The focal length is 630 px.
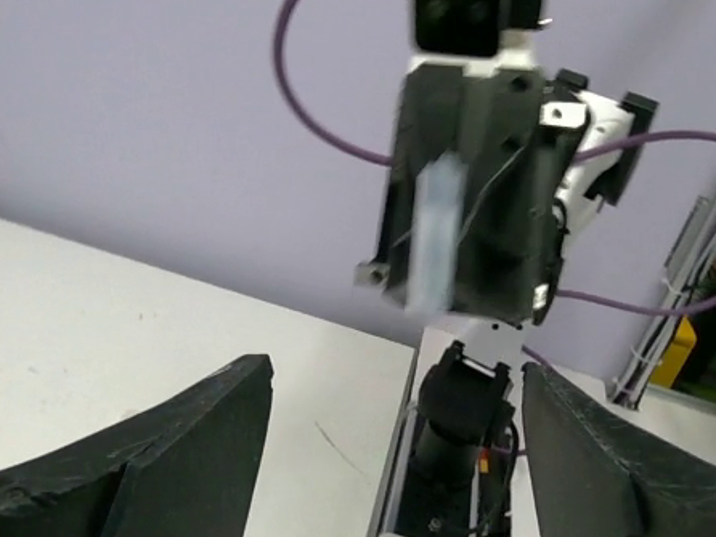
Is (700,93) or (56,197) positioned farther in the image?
(56,197)

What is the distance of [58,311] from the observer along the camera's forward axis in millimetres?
756

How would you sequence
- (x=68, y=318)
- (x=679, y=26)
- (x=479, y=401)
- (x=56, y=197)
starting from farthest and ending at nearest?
(x=56, y=197), (x=68, y=318), (x=679, y=26), (x=479, y=401)

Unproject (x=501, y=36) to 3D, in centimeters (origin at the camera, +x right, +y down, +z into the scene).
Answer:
(6.3, -10.1, 27.5)

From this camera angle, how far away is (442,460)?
23.72 inches

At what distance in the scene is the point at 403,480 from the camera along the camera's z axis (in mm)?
618

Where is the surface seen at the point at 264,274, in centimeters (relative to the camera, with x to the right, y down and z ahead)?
(-13.2, 1.0, 91.9)

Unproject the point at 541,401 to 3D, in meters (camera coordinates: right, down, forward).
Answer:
(0.036, 0.026, 0.120)

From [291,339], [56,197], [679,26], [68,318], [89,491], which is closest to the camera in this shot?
[89,491]

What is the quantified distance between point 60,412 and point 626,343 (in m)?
0.702

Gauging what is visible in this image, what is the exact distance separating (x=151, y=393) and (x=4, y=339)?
0.553 feet

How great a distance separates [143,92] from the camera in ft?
2.786

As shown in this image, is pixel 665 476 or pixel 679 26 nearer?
pixel 665 476

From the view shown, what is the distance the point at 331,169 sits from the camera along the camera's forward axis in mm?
838

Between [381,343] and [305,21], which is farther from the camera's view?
[381,343]

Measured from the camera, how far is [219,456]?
116 millimetres

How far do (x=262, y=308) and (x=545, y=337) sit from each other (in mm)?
397

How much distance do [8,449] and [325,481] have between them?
27.8 centimetres

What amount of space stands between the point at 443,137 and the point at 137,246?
78.2 centimetres

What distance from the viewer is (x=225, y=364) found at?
2.429 ft

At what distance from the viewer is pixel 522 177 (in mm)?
236

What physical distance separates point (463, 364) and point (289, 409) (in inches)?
8.69

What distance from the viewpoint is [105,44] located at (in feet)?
2.741
